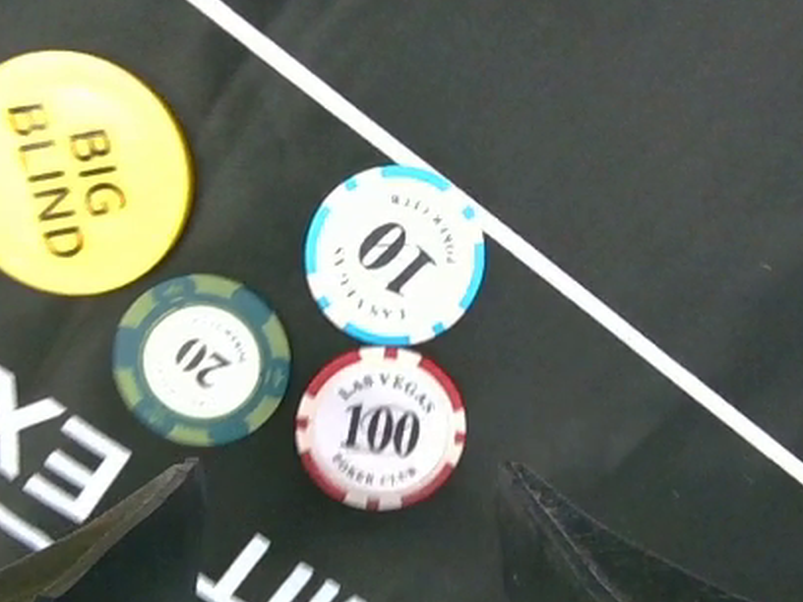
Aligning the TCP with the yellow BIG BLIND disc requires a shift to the left.
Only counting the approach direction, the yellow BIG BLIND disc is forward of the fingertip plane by 2.4 inches.
